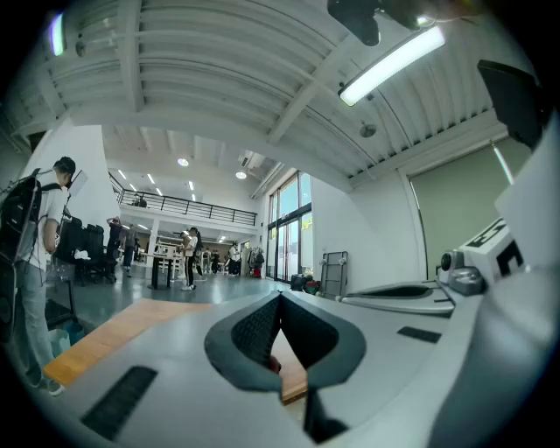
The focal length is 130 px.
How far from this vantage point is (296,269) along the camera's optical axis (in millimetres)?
4015

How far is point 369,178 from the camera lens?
7.169 ft

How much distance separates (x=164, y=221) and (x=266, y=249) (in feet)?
15.49

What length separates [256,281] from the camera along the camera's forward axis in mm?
4474

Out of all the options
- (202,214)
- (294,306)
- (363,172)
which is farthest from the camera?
(202,214)

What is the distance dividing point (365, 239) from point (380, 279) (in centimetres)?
75.1

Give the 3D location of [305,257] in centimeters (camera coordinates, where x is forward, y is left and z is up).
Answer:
(373.9, -79.4, -94.2)

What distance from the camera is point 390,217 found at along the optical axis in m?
1.83

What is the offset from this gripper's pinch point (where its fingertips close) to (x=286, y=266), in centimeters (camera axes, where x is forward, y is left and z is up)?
(434.5, -27.0, -137.2)

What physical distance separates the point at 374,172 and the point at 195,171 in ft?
19.93

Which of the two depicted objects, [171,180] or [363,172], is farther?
[171,180]

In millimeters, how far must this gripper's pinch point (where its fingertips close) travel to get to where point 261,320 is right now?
38

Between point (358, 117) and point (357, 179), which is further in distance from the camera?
point (357, 179)

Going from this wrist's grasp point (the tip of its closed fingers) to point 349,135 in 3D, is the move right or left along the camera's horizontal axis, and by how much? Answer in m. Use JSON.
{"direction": "right", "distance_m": 1.049}

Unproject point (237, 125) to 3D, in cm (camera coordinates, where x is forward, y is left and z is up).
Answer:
(146.5, 54.3, 132.8)

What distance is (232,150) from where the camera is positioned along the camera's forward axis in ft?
13.68

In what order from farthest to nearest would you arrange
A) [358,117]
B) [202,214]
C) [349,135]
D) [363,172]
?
[202,214] > [363,172] > [349,135] > [358,117]

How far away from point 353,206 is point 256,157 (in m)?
3.62

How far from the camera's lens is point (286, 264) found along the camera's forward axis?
14.668 feet

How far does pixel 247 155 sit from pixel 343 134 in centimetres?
357.3

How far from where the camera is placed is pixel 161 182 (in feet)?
13.82

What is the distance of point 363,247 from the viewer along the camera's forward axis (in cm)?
214.1

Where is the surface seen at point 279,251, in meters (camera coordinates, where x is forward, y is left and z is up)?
(4.971, -0.039, -1.000)

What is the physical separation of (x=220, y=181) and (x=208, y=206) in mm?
1223

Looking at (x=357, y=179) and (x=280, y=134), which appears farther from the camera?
(x=357, y=179)

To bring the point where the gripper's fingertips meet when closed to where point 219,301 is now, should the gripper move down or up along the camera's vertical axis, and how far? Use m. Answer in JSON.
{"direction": "down", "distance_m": 1.409}

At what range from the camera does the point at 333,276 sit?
8.040ft
